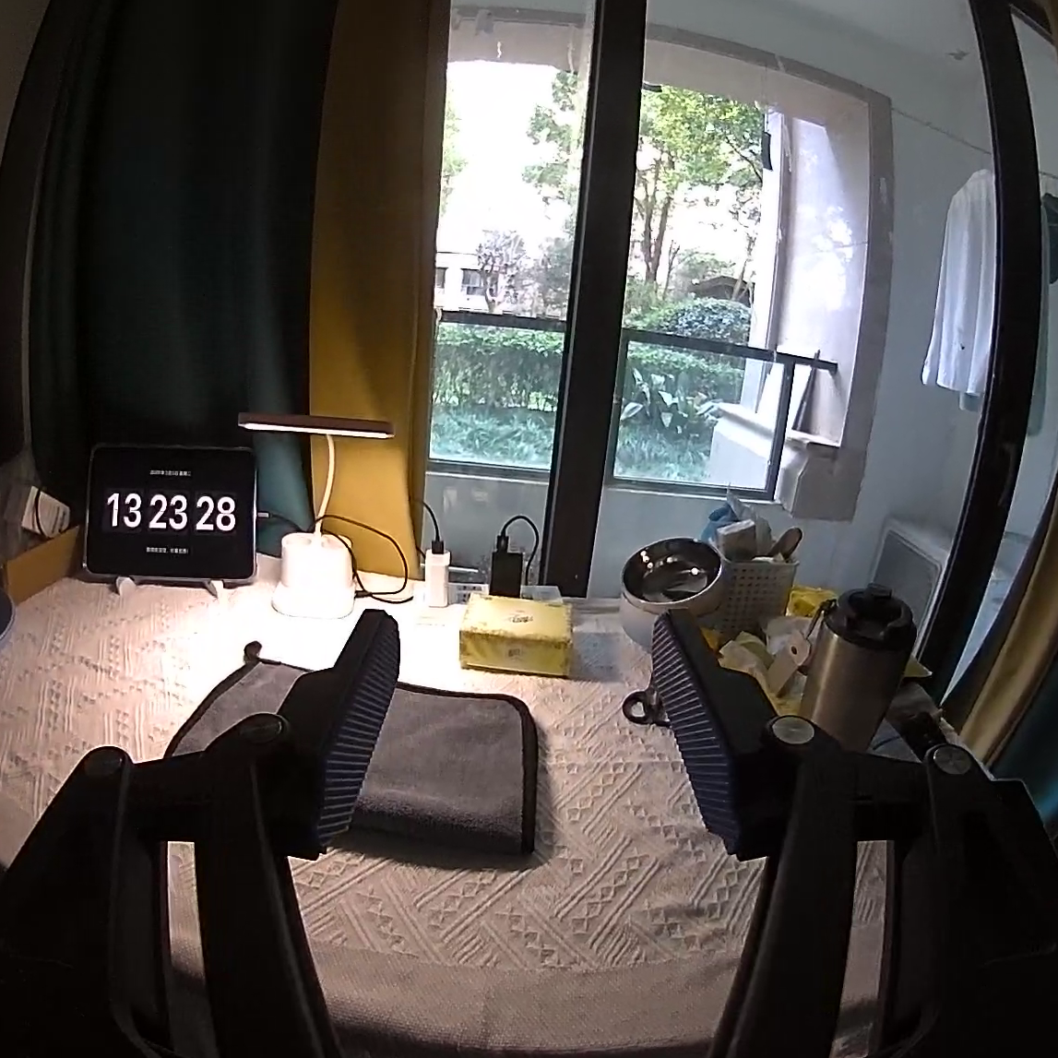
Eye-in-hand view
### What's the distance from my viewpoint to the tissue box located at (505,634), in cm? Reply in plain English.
That's 57.8 cm.

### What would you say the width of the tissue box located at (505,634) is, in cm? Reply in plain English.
I'd estimate 11.9 cm.

